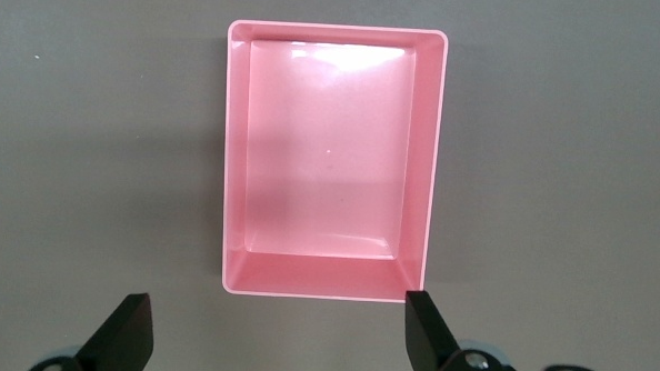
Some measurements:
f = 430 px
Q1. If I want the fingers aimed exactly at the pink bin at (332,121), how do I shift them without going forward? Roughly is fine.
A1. Right: 50 millimetres and up: 40 millimetres.

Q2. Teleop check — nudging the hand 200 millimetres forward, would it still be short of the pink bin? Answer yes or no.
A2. Yes.

